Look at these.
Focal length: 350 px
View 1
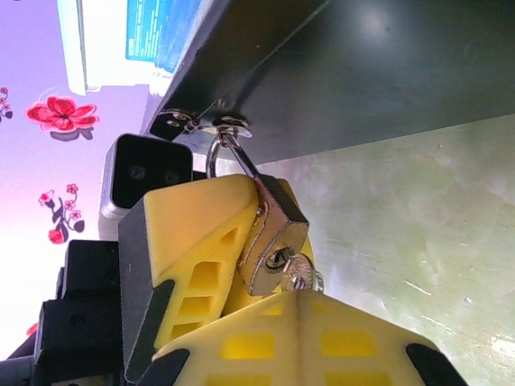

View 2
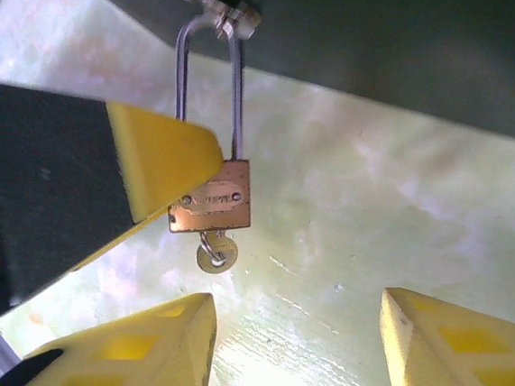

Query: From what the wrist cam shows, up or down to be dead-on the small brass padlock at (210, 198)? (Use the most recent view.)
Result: up
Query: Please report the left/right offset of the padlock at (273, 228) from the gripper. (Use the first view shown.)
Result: left by 7mm
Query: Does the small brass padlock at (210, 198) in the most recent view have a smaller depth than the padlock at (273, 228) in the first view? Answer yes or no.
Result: no
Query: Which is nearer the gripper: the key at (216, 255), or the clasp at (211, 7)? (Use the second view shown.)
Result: the key
